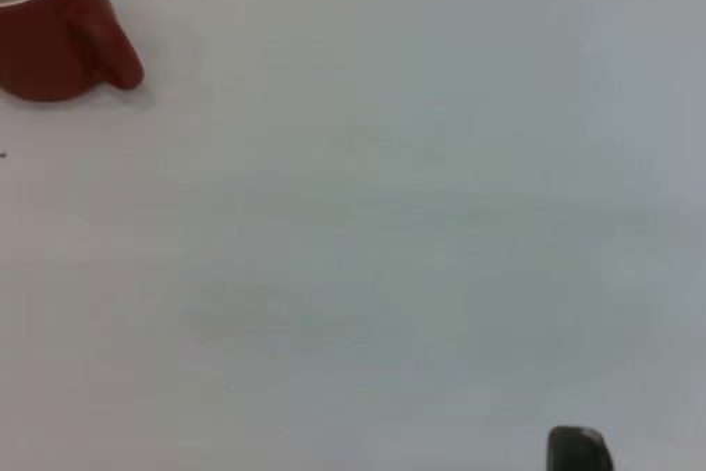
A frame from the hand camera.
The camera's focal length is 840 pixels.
Question: In this gripper camera view, is the handle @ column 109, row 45 narrow enough to fit between fingers that open to 50 mm? Return a boolean.
Answer: True

Question: Which side of the image should the handle move toward to become horizontally centred?
Answer: right

Question: how far and which way, in camera directions (left/right, up/down, forward/back), is the handle @ column 109, row 45 from the red cup @ column 63, row 39? I need it in mm. Positive means right and down and forward.
Answer: 26, 2, 5

